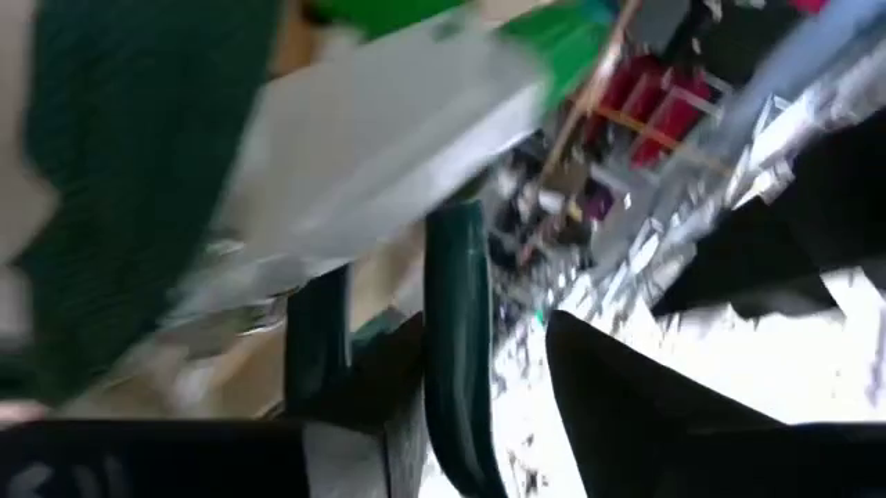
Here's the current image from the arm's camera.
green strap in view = yes
